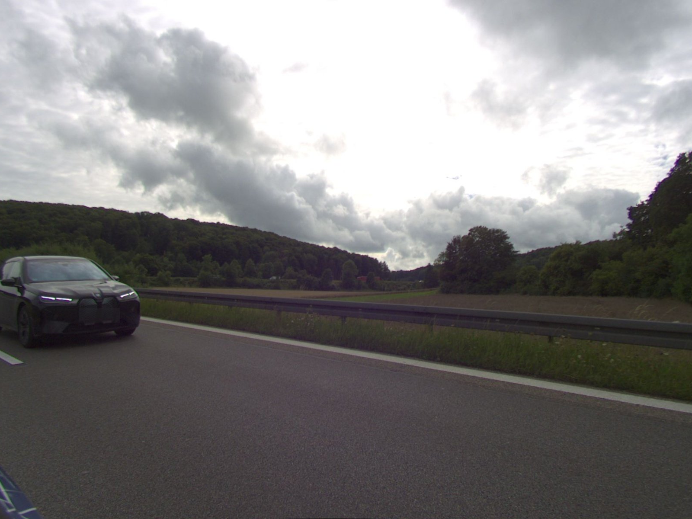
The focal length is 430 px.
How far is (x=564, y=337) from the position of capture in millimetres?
6275

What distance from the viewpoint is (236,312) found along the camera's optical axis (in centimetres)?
1060

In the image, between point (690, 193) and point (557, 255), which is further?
point (557, 255)

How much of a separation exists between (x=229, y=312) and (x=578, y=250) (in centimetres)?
8114

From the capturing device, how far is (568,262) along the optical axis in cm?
6869

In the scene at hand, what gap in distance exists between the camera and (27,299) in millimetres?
9324

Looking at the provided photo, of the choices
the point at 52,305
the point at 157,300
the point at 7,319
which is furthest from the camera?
the point at 157,300

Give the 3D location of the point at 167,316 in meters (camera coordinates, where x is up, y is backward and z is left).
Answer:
(-1.55, -11.98, 5.03)

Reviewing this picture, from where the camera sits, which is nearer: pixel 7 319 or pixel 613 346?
pixel 613 346

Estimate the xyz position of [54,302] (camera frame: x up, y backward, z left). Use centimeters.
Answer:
(-95, -966, 665)

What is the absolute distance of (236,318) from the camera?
33.1 feet

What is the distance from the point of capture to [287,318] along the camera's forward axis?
965 cm

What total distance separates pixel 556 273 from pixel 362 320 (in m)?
78.6

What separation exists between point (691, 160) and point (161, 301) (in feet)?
231

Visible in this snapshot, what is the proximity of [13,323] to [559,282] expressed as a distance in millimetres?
79804

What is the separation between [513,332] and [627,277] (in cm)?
6208

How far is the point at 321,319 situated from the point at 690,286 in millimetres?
46505

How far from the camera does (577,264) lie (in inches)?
2621

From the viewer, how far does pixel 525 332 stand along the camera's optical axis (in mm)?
6341

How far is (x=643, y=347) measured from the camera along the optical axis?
18.1 feet

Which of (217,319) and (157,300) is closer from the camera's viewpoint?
(217,319)

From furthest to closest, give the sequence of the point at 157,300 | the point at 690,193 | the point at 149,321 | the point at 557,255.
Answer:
1. the point at 557,255
2. the point at 690,193
3. the point at 157,300
4. the point at 149,321

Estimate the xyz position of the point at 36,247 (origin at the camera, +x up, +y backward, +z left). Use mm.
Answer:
(781, -26987, 19798)
